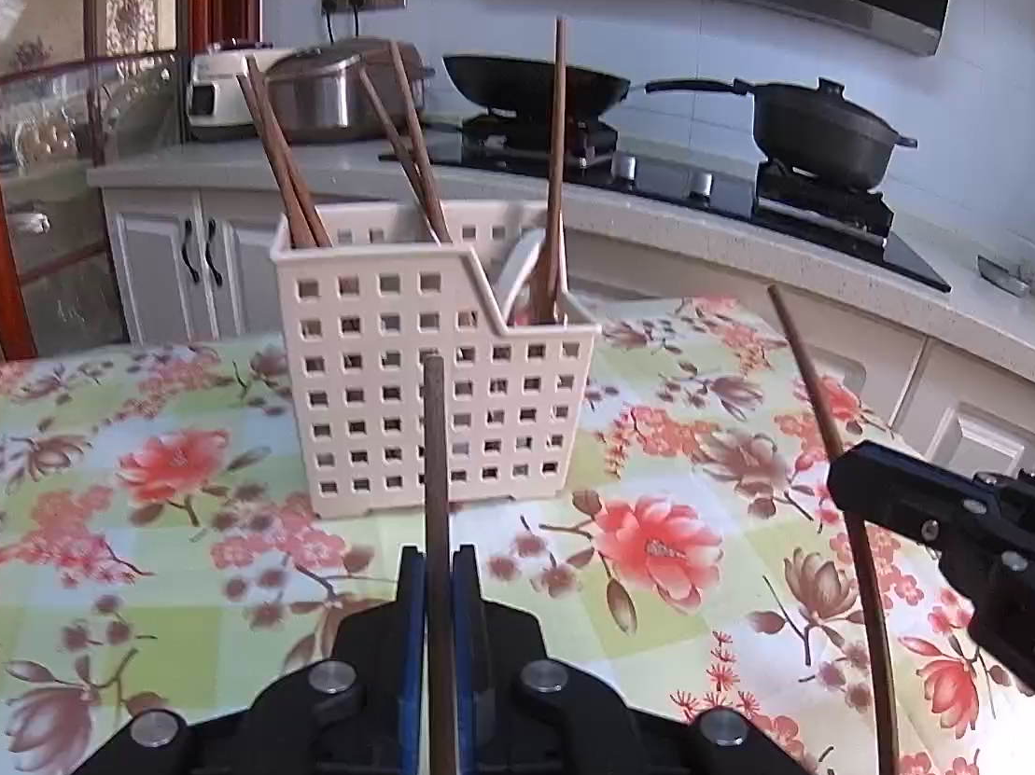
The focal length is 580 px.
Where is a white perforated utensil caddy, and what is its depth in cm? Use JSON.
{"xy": [366, 305], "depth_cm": 23.7}
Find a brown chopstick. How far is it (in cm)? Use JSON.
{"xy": [863, 561], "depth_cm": 13.0}
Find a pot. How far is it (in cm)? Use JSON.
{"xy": [817, 132], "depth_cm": 57.9}
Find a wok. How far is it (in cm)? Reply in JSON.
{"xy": [511, 86], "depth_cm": 75.0}
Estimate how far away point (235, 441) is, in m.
0.361
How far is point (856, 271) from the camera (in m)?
0.473
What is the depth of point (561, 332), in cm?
25.8
